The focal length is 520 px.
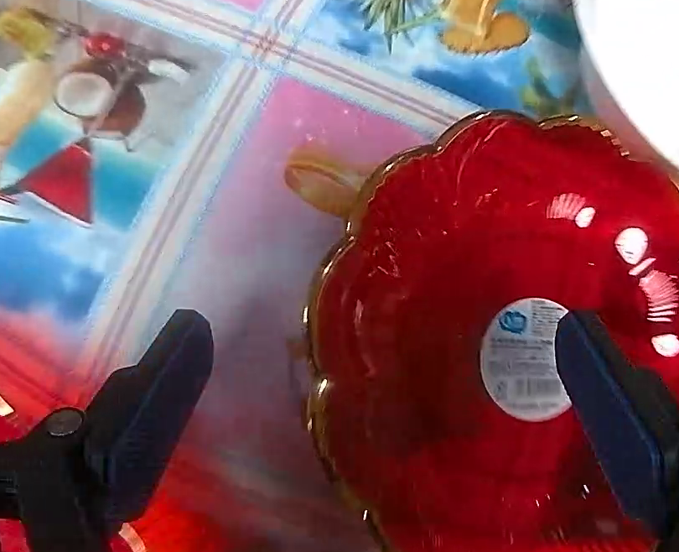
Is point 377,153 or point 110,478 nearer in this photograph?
point 110,478

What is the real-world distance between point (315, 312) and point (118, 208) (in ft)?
0.257

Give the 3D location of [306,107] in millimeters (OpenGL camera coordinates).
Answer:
(-12, 59, -177)

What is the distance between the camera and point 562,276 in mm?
176

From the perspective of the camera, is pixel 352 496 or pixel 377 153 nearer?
pixel 352 496

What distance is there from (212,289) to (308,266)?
0.103 feet

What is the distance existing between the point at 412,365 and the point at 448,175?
62 mm

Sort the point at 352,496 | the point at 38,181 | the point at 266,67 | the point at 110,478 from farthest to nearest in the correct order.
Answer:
the point at 266,67
the point at 38,181
the point at 352,496
the point at 110,478

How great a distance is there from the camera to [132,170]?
16.4cm

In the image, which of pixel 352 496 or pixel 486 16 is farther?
pixel 486 16

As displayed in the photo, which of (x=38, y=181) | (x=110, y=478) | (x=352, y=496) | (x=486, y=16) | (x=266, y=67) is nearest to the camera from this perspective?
(x=110, y=478)

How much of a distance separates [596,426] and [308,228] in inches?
4.32

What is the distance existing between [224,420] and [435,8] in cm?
18.0

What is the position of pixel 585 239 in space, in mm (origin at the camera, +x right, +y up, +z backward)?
(90, 11, -176)

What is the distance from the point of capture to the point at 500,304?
172mm

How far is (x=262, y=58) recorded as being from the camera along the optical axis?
179 millimetres

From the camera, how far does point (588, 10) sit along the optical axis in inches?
6.14

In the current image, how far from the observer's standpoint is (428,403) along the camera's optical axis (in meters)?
0.163

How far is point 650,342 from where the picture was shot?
0.172 m

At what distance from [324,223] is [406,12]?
99mm

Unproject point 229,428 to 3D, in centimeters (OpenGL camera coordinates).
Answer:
(-3.4, -4.8, -15.3)

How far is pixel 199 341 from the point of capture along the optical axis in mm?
110

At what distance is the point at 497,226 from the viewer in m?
0.172
